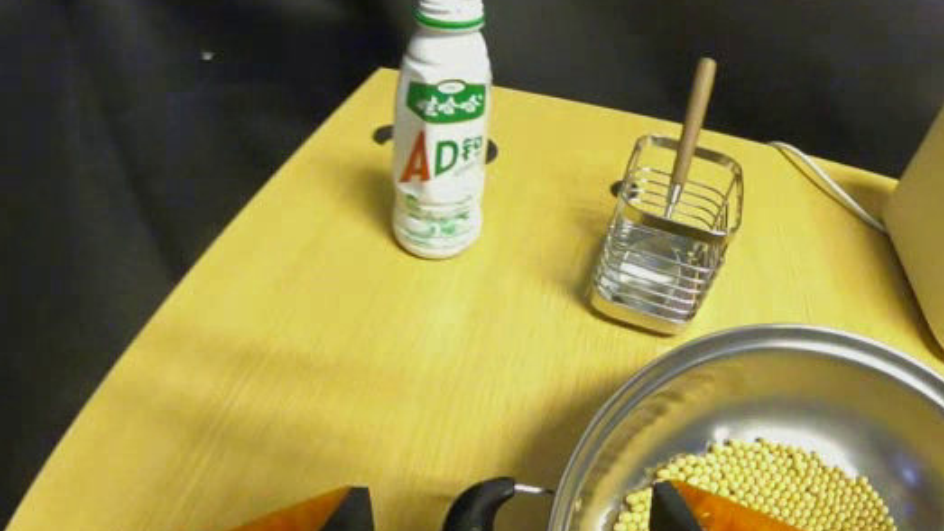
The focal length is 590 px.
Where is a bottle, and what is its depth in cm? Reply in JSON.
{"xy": [444, 65], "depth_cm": 31.7}
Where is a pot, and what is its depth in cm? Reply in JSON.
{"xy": [805, 387], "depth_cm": 29.7}
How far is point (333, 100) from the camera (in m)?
0.704
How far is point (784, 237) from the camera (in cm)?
48.6
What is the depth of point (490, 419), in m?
0.307
